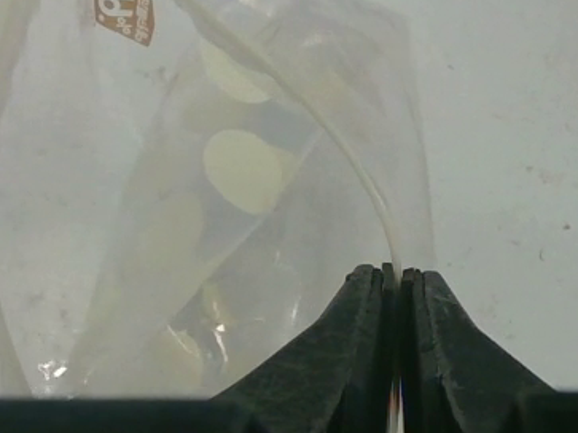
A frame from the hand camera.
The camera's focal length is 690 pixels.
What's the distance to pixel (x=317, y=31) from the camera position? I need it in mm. approx. 436 mm
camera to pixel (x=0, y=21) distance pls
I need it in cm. approx. 39.0 cm
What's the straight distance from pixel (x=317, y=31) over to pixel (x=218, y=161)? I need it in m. approx. 0.109 m
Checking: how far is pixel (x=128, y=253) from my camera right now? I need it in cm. approx. 38.3 cm
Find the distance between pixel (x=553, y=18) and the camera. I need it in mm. approx. 479 mm
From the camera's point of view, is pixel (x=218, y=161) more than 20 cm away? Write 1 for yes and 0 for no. 1
